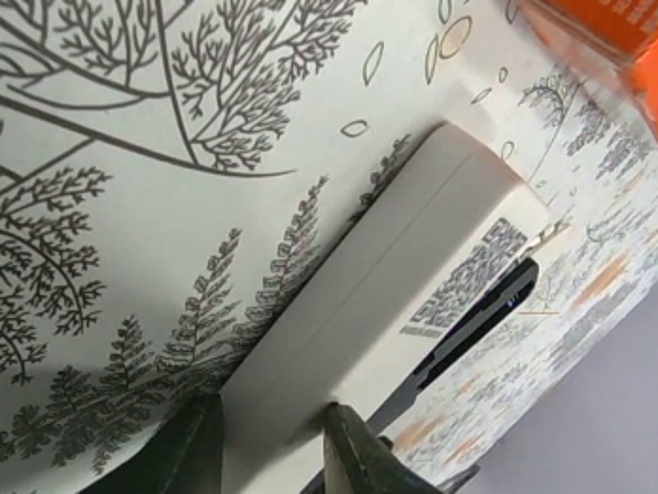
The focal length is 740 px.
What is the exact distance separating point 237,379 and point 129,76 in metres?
0.084

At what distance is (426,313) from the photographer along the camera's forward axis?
14.1 cm

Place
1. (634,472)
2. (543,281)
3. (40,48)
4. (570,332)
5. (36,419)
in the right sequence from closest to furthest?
(40,48), (36,419), (543,281), (570,332), (634,472)

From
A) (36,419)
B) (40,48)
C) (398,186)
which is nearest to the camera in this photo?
(40,48)

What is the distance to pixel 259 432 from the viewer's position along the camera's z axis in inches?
5.75

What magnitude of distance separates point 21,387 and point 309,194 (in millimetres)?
54

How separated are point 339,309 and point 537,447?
776mm

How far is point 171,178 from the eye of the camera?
95mm

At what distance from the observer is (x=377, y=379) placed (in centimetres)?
15.2

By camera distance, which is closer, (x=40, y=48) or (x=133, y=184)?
(x=40, y=48)

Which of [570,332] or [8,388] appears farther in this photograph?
[570,332]

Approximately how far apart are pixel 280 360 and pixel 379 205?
36 mm

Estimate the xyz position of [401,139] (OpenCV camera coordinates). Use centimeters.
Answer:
(1.3, -1.9, 13.3)

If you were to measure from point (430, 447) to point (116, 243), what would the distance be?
393 mm

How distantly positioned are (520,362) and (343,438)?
37.1 cm

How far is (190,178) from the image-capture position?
9.7 centimetres

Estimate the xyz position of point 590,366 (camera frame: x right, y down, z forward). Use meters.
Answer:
(0.290, 0.133, 0.833)

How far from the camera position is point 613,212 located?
12.65 inches

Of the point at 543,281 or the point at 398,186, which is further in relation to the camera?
the point at 543,281

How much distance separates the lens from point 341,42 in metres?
0.101

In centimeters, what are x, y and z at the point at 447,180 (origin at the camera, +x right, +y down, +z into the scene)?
(2.0, -1.1, 13.3)

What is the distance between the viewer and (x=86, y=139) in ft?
0.261

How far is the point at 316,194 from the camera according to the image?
12.5 cm
